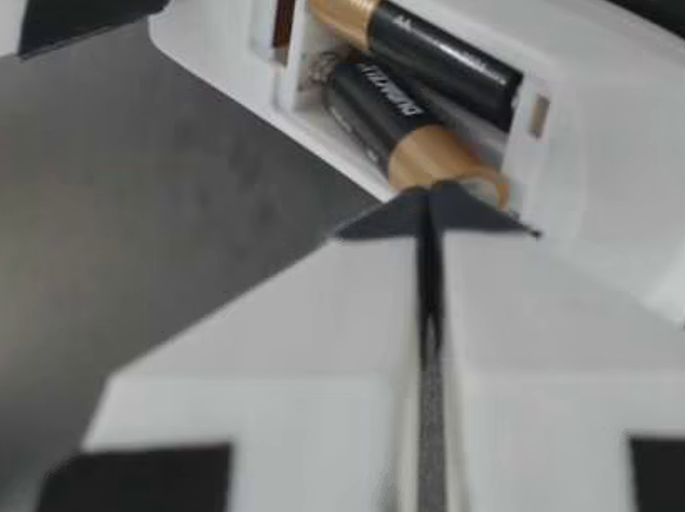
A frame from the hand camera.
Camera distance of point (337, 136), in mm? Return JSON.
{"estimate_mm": 199}
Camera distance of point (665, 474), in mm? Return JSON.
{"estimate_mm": 60}
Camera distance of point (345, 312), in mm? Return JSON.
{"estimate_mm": 82}
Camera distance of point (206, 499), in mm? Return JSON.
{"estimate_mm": 61}
